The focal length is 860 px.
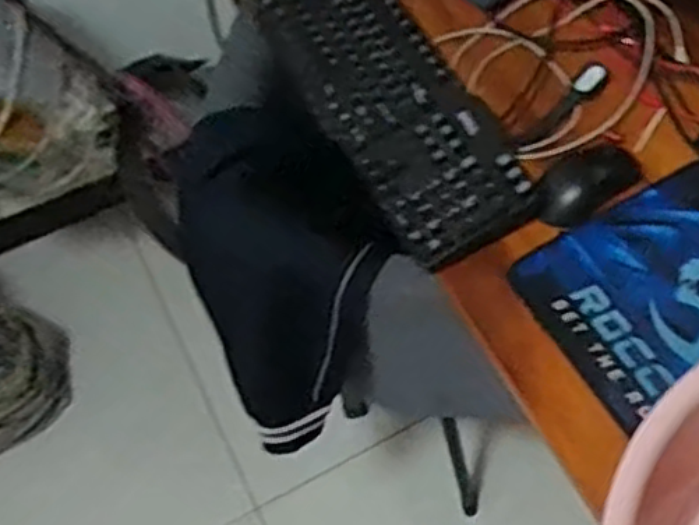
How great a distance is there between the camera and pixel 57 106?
1524 mm

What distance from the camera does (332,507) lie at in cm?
148.7

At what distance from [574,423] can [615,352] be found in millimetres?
79

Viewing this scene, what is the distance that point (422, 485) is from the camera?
147.7cm

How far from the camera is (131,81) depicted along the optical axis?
1.805 metres

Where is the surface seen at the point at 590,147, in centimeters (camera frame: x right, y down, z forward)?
(23.9, -11.7, 84.6)

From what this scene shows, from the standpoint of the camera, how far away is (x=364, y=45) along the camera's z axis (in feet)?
3.202

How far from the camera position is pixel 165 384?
2.136m

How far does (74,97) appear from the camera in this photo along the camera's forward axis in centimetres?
153.2

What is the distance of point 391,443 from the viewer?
1553 mm

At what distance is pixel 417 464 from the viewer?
1.488 meters

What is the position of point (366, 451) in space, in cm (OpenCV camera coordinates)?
(3.6, 34.3, 159.7)

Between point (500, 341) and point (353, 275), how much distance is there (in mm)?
249

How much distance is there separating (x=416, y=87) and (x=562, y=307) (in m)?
0.291

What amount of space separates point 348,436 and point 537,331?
0.961 meters

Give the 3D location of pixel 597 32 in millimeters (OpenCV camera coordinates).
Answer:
(271, -251, 939)

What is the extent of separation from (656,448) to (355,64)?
0.583m

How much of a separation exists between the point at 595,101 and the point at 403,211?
23.6cm
